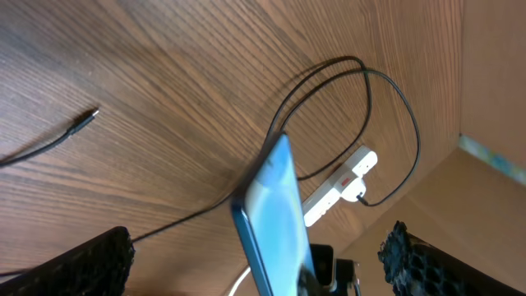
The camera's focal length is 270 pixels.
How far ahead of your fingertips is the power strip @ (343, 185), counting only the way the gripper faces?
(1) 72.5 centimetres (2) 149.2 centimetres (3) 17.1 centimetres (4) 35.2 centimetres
(4)
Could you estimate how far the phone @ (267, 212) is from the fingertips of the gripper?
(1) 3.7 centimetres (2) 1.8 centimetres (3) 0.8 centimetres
(1)
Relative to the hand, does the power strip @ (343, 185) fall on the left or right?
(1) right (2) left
(1)
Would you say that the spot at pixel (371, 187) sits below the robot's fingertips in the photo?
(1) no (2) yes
(1)
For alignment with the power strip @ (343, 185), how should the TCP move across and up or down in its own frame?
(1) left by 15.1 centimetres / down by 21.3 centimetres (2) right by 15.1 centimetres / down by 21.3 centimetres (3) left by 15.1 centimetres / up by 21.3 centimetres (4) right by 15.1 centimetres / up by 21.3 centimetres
(2)
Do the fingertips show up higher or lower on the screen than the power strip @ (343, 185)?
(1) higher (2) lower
(2)
